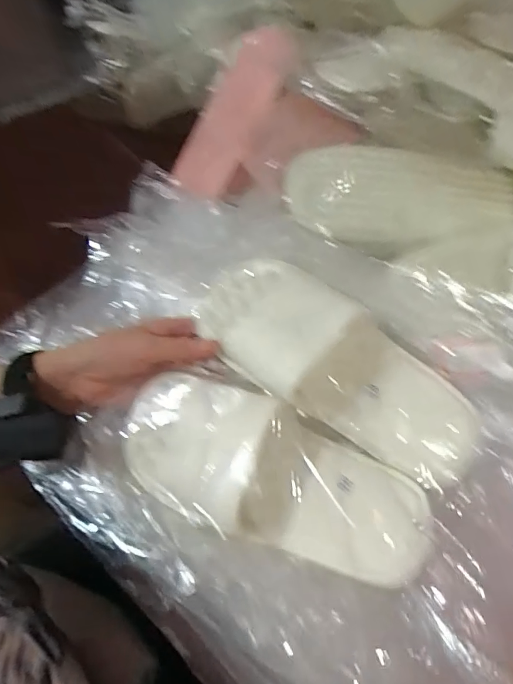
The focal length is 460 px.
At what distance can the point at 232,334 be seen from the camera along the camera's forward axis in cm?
35.5

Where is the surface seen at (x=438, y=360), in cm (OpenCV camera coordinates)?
(14.3, 1.5, 36.2)

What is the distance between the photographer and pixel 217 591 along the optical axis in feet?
1.077

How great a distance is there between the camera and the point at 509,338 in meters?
0.346

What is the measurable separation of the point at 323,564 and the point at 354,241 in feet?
0.817

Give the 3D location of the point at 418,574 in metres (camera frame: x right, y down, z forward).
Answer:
(0.111, 0.160, 0.316)

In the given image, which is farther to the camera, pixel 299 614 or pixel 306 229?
pixel 306 229

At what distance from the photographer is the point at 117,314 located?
1.452 feet

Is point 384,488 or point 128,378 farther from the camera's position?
point 128,378

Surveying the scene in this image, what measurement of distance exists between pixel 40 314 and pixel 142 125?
13.67 inches

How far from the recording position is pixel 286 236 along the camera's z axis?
0.376 metres

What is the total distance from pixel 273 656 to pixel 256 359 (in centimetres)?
20.2

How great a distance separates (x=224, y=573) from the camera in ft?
1.089

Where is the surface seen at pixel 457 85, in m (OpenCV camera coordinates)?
(0.180, -0.229, 0.411)

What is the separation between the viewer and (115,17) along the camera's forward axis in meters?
0.634

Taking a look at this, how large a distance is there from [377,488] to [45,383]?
0.273 metres

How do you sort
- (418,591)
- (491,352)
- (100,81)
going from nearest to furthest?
(418,591) < (491,352) < (100,81)

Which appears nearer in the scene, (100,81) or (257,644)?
(257,644)

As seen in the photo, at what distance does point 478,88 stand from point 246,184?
0.742 feet

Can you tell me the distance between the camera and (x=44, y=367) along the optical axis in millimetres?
375

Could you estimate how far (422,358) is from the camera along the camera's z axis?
0.364m

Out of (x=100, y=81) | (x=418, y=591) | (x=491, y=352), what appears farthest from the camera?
(x=100, y=81)

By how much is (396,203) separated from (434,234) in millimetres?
43
